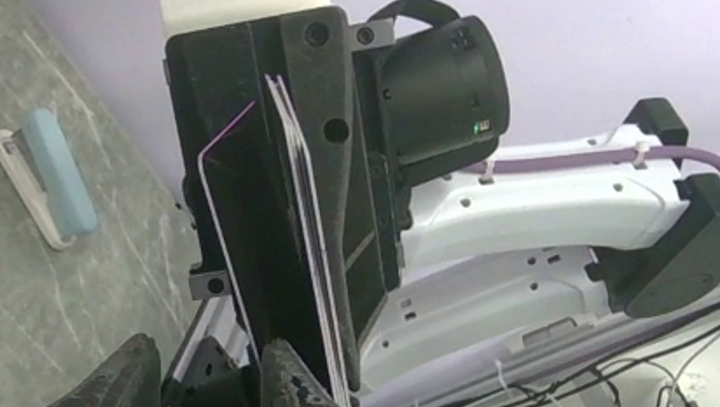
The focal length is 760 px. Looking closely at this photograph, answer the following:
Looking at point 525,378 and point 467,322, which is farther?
point 525,378

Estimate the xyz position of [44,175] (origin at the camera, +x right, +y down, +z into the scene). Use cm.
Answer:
(-24.3, -2.2, 55.5)

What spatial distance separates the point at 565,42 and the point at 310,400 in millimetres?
726

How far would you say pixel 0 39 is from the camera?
644 millimetres

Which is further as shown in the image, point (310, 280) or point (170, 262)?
point (170, 262)

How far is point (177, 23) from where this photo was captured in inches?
10.12

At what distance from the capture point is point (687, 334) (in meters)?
0.852

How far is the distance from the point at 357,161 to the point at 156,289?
46.7 centimetres

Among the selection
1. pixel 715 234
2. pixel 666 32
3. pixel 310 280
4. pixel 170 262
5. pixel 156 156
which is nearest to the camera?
pixel 310 280

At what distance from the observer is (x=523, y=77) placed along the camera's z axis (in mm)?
794

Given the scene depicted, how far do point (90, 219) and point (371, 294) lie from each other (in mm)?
374

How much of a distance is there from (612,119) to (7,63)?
23.24 inches

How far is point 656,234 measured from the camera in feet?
1.533

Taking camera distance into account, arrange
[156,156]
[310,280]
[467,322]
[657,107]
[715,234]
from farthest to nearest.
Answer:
[156,156] → [467,322] → [657,107] → [715,234] → [310,280]

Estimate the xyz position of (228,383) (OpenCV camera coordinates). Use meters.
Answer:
(-0.110, 0.149, 0.608)

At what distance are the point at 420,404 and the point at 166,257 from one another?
379 mm

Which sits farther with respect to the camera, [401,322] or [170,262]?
[170,262]

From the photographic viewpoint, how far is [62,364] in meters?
0.512

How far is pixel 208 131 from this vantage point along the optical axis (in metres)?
0.240

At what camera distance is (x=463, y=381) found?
91.1cm

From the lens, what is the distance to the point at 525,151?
17.55 inches

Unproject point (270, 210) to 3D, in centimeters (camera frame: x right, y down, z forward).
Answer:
(-2.9, 0.2, 23.6)

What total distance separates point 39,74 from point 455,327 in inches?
17.32
